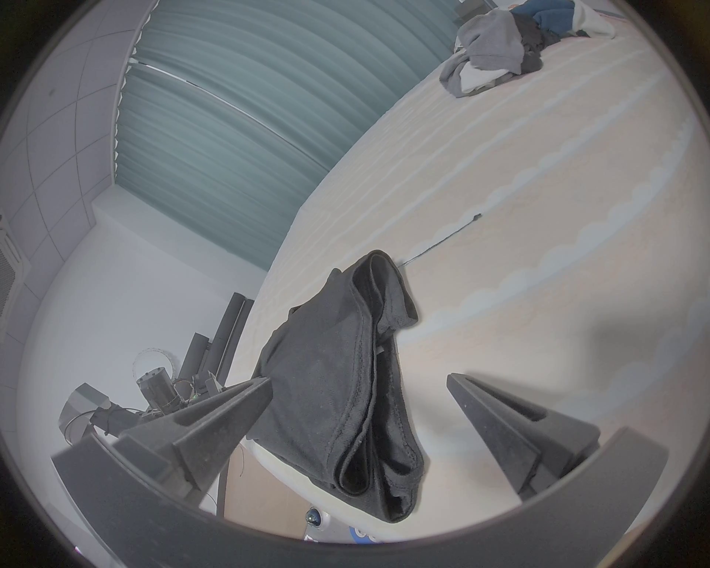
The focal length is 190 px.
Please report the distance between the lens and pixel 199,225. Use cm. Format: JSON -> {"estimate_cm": 189.1}
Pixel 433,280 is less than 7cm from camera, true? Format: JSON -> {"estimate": false}
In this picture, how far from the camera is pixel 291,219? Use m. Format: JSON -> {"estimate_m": 1.870}
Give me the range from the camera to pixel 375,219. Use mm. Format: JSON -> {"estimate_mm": 277}
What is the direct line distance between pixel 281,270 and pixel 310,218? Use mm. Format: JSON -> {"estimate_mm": 236}
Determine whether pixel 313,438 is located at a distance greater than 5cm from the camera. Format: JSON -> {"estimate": true}
